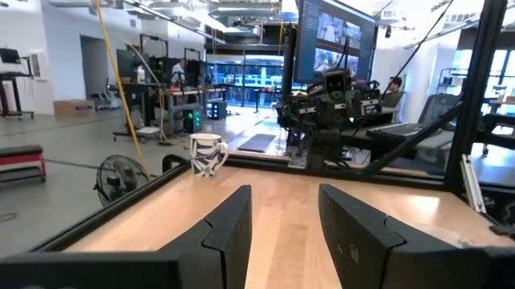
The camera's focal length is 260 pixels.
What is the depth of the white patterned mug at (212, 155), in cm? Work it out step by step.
Real span ≈ 10.1 cm
Endpoints: (190, 155), (228, 155)
Span in the image = 228 - 190 = 38 px
Distance = focal length * real span / span in the image = 260 * 10.1 / 38 = 69.1 cm
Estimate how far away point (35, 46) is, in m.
5.013
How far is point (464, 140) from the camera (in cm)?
64.7
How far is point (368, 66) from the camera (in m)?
1.559
